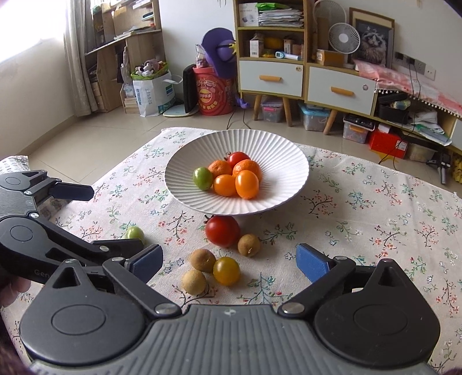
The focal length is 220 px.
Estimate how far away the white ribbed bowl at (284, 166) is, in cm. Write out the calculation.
True span ≈ 20.7 cm
Edges: (164, 177), (309, 166)
Apparent span = √((309 - 164)² + (177 - 166)²) = 145 px
Distance = focal length · true span / apparent span = 220 · 20.7 / 145 = 31.4 cm
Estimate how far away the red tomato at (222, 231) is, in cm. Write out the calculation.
True span ≈ 4.0 cm
Edges: (205, 231), (240, 232)
Apparent span = √((240 - 205)² + (232 - 231)²) = 35 px
Distance = focal length · true span / apparent span = 220 · 4.0 / 35 = 25.1 cm
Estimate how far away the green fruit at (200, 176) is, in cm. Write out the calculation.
True span ≈ 3.3 cm
Edges: (194, 170), (211, 186)
Apparent span = √((211 - 194)² + (186 - 170)²) = 23 px
Distance = focal length · true span / apparent span = 220 · 3.3 / 23 = 31.6 cm
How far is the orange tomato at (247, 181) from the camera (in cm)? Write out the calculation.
True span ≈ 3.7 cm
Edges: (247, 170), (247, 199)
Apparent span = 199 - 170 = 29 px
Distance = focal length · true span / apparent span = 220 · 3.7 / 29 = 28.1 cm
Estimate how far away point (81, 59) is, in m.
1.411
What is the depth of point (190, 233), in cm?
27.5
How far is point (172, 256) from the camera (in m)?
0.249
